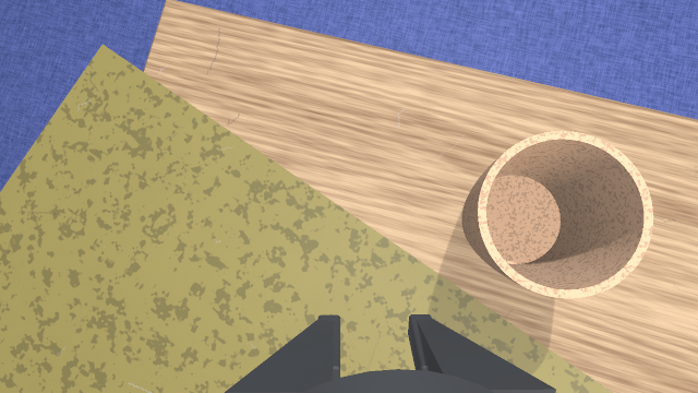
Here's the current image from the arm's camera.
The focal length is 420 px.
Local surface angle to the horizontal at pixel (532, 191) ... 0°
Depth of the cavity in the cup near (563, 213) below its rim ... 5.1 cm
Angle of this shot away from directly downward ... 8°
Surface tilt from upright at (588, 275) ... 2°
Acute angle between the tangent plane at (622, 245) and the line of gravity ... 2°
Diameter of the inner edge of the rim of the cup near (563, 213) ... 4.3 cm
